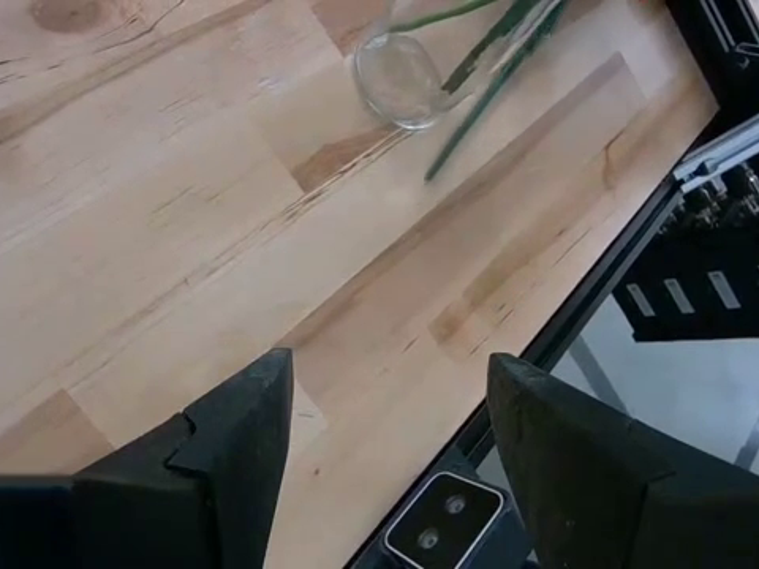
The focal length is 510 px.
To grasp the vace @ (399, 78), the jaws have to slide right.
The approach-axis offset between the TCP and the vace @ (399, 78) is 19 cm.
